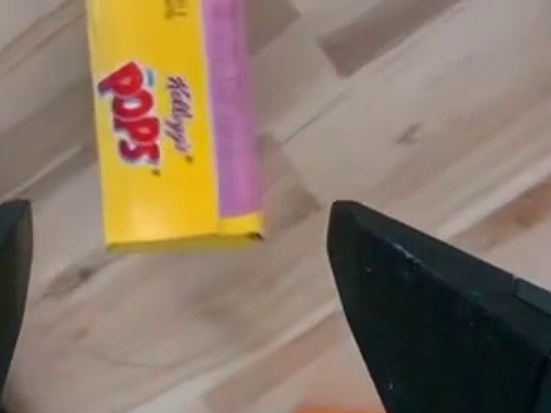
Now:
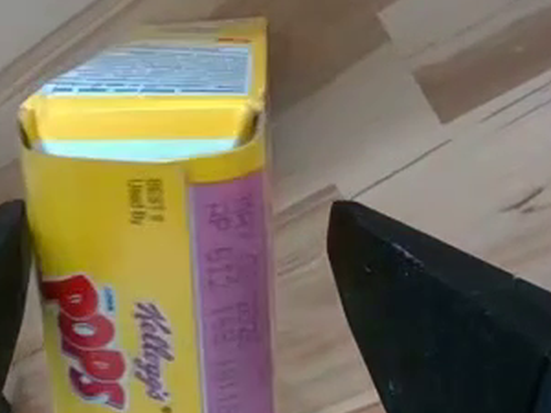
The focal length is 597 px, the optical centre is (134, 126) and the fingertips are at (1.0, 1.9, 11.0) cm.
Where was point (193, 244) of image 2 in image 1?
[205, 32]
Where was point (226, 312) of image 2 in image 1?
[226, 82]
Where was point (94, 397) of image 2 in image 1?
[138, 159]
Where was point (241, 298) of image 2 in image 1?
[234, 73]
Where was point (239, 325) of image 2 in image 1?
[238, 97]
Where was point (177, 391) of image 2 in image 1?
[195, 142]
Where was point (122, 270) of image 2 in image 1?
[158, 57]
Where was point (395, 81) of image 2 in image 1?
[306, 48]
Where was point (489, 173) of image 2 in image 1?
[380, 115]
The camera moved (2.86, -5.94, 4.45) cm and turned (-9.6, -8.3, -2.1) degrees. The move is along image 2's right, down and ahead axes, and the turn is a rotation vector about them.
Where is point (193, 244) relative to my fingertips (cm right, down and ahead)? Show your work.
Same point in image 1: (205, 32)
Lens distortion: small
With the camera's turn undone = (205, 32) rotated by (9.6, 8.3, 2.1) degrees = (306, -74)
Disparity in y = -74 - 244 = -318 px
Pixels from centre = -74 - 126 = -200 px
Depth = (focal length * move down - pixels from centre * move ahead) / disparity = (597 * (-5.94) - (-200) * 4.45) / (-318) = (-3546.18 - (-890)) / (-318) = -2656.18 / (-318) = 8.4 cm
Right of the camera = (x - centre x) * depth / focal length = (193 - 134) * 8.4 / 597 = 0.8 cm
Down from the camera = (y - centre y) * depth / focal length = (244 - 126) * 8.4 / 597 = 1.7 cm
From the fingertips = (right, down, depth) - fingertips = (0.8, 1.7, 8.4) - (1.0, 1.9, 11.0) = (-0.2, -0.2, -2.6) cm
Is that point where the fingertips would close? maybe
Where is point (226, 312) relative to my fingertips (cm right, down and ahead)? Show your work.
Same point in image 1: (226, 82)
Lens distortion: small
With the camera's turn undone = (226, 82) rotated by (9.6, 8.3, 2.1) degrees = (325, -19)
Disparity in y = -19 - 312 = -331 px
Pixels from centre = -19 - 126 = -145 px
Depth = (focal length * move down - pixels from centre * move ahead) / disparity = (597 * (-5.94) - (-145) * 4.45) / (-331) = (-3546.18 - (-645.25)) / (-331) = -2900.93 / (-331) = 8.8 cm
Right of the camera = (x - centre x) * depth / focal length = (226 - 134) * 8.8 / 597 = 1.4 cm
Down from the camera = (y - centre y) * depth / focal length = (312 - 126) * 8.8 / 597 = 2.7 cm
From the fingertips = (right, down, depth) - fingertips = (1.4, 2.7, 8.8) - (1.0, 1.9, 11.0) = (0.4, 0.8, -2.2) cm
Is that point where the fingertips would close? yes
